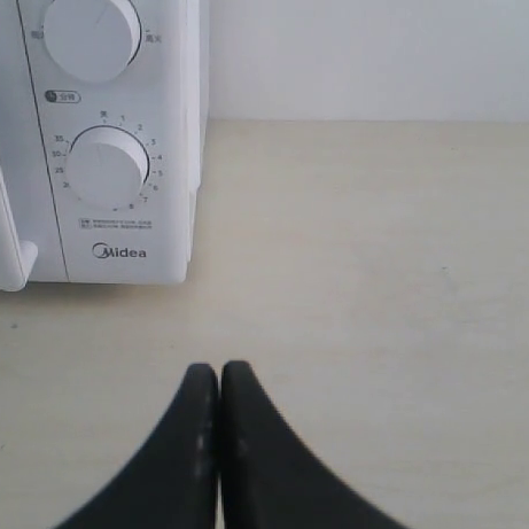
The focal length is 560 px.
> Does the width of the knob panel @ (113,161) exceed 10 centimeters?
No.
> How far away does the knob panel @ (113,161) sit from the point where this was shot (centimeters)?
31
